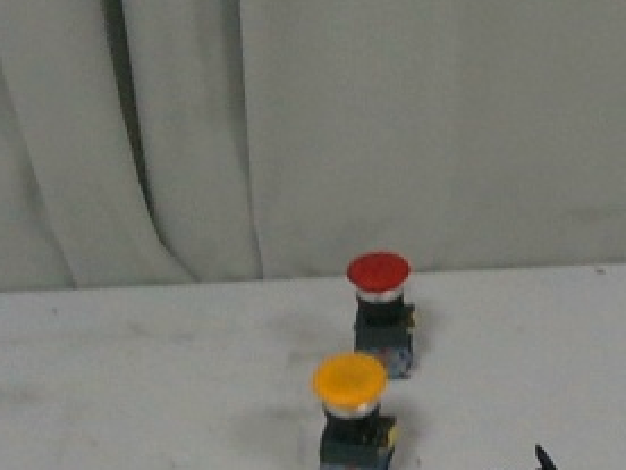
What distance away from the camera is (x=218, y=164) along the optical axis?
2.018 ft

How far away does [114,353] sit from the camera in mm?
623

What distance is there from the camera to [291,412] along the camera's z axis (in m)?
0.550

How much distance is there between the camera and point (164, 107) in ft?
1.938

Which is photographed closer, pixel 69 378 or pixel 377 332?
pixel 377 332

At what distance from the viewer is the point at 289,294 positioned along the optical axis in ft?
2.180

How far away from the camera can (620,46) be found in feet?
1.791

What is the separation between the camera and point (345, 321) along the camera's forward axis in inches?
24.72

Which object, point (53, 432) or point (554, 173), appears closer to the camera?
point (53, 432)

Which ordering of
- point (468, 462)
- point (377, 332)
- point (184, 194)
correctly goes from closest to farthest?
point (468, 462), point (377, 332), point (184, 194)

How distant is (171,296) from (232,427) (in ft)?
0.526

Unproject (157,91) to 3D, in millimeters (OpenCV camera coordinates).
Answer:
(-95, -89, 583)

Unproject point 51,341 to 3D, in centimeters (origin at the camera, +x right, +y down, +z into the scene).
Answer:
(-17.9, 7.4, 64.2)

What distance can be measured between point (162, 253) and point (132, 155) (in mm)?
84

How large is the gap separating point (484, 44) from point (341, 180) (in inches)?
5.25

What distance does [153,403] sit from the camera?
1.880 ft

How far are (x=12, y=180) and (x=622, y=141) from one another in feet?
1.343

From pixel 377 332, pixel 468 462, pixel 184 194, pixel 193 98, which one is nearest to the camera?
pixel 468 462

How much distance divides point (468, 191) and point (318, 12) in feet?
0.529

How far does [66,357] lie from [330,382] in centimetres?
24.2

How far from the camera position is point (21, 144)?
0.618 metres

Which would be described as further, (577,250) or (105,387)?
(577,250)

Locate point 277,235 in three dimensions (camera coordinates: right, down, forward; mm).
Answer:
(-24, 1, 650)
